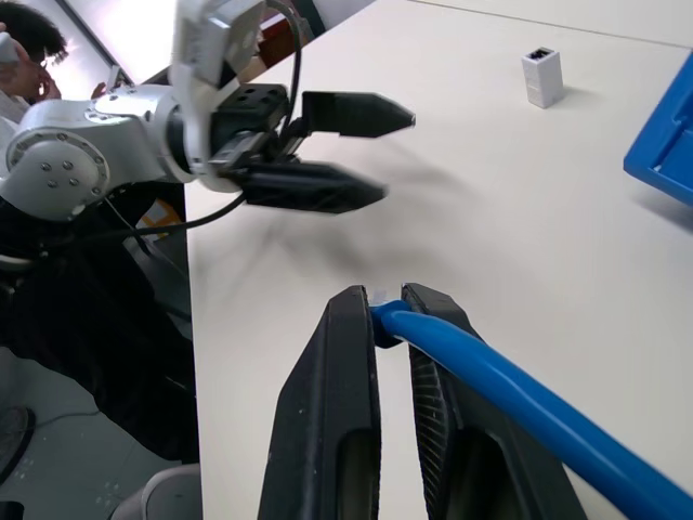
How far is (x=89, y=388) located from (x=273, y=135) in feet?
2.633

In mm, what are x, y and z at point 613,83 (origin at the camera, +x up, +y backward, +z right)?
(125, -296, 189)

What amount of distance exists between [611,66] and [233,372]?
34.3 centimetres

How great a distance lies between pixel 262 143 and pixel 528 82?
20.5 centimetres

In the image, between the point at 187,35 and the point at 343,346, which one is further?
the point at 187,35

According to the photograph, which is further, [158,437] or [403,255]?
[158,437]

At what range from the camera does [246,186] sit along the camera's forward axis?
22.6cm

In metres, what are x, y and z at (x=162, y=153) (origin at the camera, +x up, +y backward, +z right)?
(0.066, -0.257, -0.108)

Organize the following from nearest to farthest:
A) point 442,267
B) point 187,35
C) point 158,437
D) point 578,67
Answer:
point 187,35 < point 442,267 < point 578,67 < point 158,437

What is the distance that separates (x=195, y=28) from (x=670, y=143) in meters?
0.223

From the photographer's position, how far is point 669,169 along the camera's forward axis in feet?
0.644

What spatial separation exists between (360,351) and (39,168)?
0.271 m

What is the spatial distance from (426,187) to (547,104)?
0.108 m

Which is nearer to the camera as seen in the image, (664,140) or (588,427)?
(588,427)

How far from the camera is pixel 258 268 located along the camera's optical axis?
13.23 inches

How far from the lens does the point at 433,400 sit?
0.067m

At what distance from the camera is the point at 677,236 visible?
0.207 meters

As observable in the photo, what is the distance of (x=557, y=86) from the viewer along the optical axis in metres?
0.305

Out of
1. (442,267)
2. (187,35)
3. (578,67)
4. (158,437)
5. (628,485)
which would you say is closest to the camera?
(628,485)

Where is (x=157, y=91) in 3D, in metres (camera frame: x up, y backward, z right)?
(0.104, -0.257, -0.112)

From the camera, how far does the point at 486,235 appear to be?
0.259 meters

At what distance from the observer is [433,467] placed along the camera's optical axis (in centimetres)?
6.7

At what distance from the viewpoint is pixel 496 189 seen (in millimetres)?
281
